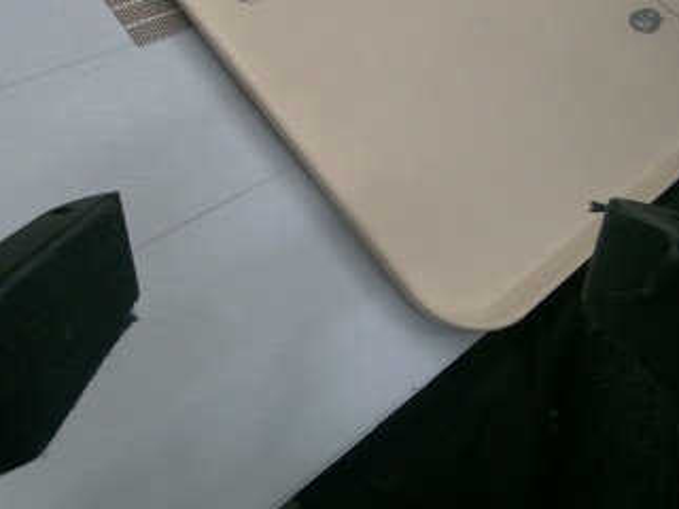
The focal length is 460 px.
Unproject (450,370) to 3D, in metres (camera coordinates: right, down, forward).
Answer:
(0.047, 0.049, 0.194)

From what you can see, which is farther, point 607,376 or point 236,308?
point 607,376

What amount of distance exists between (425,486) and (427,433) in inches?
0.78

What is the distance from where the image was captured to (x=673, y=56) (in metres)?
0.29

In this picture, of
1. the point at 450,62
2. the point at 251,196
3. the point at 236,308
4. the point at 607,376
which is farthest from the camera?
the point at 450,62

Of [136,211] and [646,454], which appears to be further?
[646,454]

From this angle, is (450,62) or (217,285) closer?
(217,285)

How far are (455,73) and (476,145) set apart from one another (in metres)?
0.04

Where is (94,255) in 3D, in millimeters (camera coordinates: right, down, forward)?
(-40, 0, 73)

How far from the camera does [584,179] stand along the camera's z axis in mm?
234

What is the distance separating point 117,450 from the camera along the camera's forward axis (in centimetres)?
14.4

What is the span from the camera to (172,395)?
15.4 centimetres

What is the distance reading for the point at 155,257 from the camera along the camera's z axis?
172 millimetres

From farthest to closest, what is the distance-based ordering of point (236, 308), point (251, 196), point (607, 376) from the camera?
point (607, 376)
point (251, 196)
point (236, 308)

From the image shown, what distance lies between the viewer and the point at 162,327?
0.16 meters

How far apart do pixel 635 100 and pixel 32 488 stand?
0.33 metres

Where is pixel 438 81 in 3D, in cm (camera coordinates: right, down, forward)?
(5.1, -8.9, 23.7)

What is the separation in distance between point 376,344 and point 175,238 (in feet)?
0.29

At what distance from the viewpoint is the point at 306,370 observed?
168 mm

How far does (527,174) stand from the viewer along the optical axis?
0.742 feet

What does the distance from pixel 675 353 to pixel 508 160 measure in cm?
17.1

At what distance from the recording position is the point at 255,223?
188 mm

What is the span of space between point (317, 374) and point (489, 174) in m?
0.12
